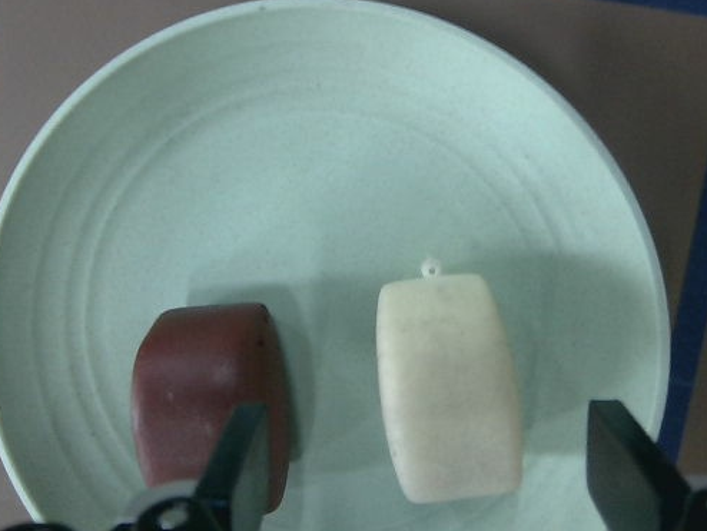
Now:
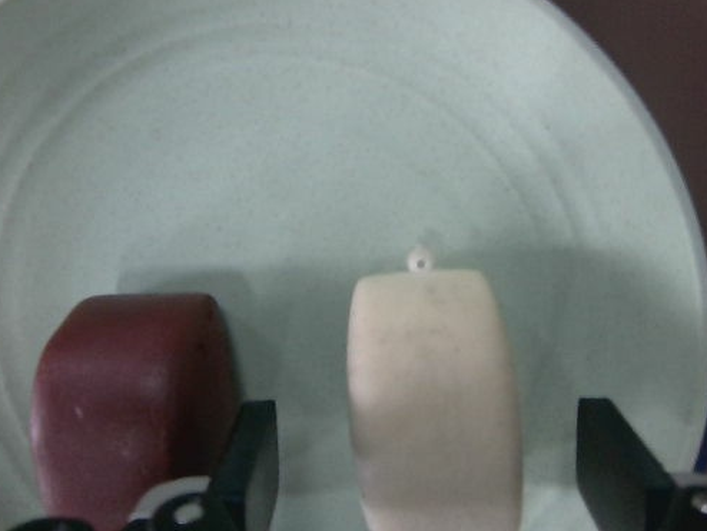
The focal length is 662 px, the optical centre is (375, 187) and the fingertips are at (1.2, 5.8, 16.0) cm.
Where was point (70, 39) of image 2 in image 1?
[149, 106]
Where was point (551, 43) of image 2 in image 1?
[524, 92]
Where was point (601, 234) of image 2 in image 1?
[577, 240]
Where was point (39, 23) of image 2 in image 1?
[126, 96]
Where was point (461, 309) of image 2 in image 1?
[467, 309]
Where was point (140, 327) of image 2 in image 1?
[210, 331]
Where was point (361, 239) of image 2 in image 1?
[382, 254]
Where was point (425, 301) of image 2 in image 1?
[436, 297]
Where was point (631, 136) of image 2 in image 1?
[592, 161]
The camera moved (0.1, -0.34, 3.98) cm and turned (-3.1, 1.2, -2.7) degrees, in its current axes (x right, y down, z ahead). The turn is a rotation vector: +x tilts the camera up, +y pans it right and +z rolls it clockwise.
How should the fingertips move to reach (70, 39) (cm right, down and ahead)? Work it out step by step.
In image 1: (149, 106)
Lens distortion: small
Corrected for the turn = (149, 106) rotated by (3.1, -1.2, 2.7) degrees = (136, 58)
Shift in x = 136 − 70 = 66 px
Pixels from centre = 136 − 375 = -239 px
Depth = (focal length × move right − pixels from centre × move ahead) ÷ shift = (662 × 0.1 − (-239) × 3.98) ÷ 66 = (66.2 − (-951.22)) ÷ 66 = 1017.42 ÷ 66 = 15.4 cm
Right of the camera = (x − centre x) × depth ÷ focal length = (70 − 375) × 15.4 ÷ 662 = -7.1 cm
Down from the camera = (y − centre y) × depth ÷ focal length = (39 − 187) × 15.4 ÷ 662 = -3.4 cm
Offset = (right, down, depth) − fingertips = (-7.1, -3.4, 15.4) − (1.2, 5.8, 16.0) = (-8.3, -9.2, -0.6) cm
Between the fingers? no
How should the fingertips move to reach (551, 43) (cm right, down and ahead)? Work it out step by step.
In image 1: (524, 92)
Lens distortion: small
Corrected for the turn = (524, 92) rotated by (3.1, -1.2, 2.7) degrees = (516, 63)
Shift in x = 516 − 551 = -35 px
Pixels from centre = 516 − 375 = 141 px
Depth = (focal length × move right − pixels from centre × move ahead) ÷ shift = (662 × 0.1 − 141 × 3.98) ÷ (-35) = (66.2 − 561.18) ÷ (-35) = -494.98 ÷ (-35) = 14.1 cm
Right of the camera = (x − centre x) × depth ÷ focal length = (551 − 375) × 14.1 ÷ 662 = 3.7 cm
Down from the camera = (y − centre y) × depth ÷ focal length = (43 − 187) × 14.1 ÷ 662 = -3.1 cm
Offset = (right, down, depth) − fingertips = (3.7, -3.1, 14.1) − (1.2, 5.8, 16.0) = (2.5, -8.9, -1.9) cm
Between the fingers? no
